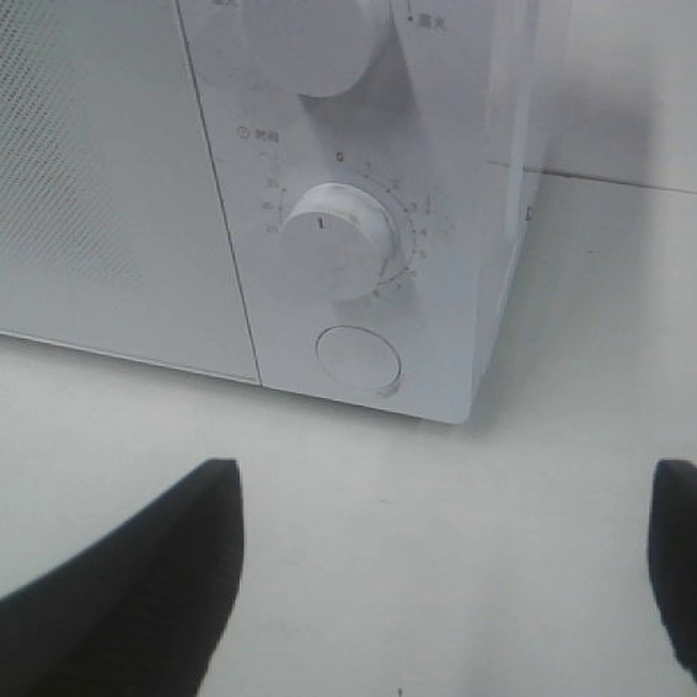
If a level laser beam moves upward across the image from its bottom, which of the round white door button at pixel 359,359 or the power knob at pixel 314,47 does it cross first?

The round white door button

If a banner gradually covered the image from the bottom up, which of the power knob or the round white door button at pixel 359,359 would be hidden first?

The round white door button

